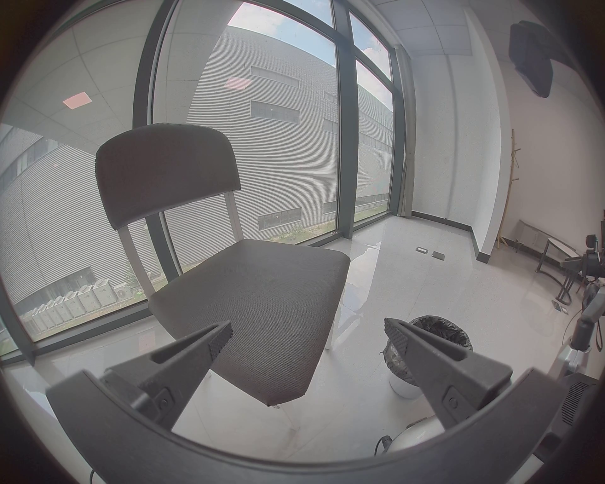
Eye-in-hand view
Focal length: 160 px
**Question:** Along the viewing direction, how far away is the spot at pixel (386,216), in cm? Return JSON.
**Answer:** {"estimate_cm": 237.1}

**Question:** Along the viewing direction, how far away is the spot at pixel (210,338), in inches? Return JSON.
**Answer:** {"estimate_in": 2.8}

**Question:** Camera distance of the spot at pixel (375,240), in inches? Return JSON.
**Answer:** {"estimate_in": 62.1}

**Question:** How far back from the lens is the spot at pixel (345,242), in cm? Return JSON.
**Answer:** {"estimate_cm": 153.9}

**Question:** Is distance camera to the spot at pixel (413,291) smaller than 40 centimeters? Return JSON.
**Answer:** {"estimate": false}

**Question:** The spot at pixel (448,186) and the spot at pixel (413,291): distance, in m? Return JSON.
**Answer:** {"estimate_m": 2.278}

